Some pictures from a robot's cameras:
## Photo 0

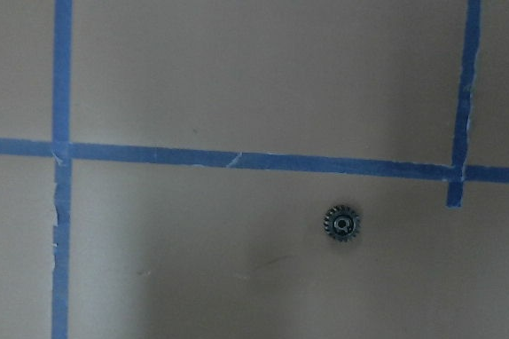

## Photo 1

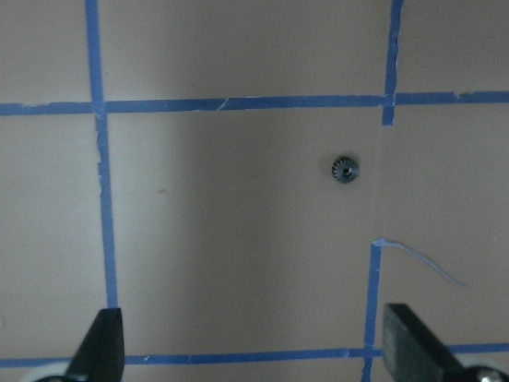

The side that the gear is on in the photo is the right.
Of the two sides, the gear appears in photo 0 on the right.
